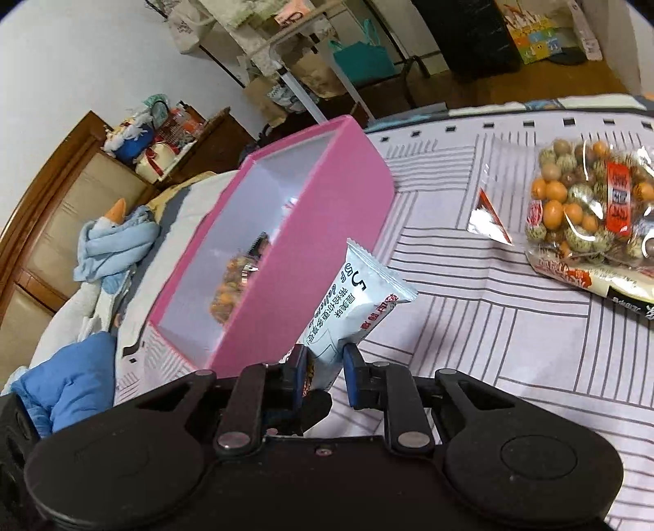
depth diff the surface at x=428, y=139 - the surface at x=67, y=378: -15.5 cm.
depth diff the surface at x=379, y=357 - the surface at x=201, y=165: -86.4 cm.
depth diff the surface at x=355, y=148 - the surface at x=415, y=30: -74.4 cm.
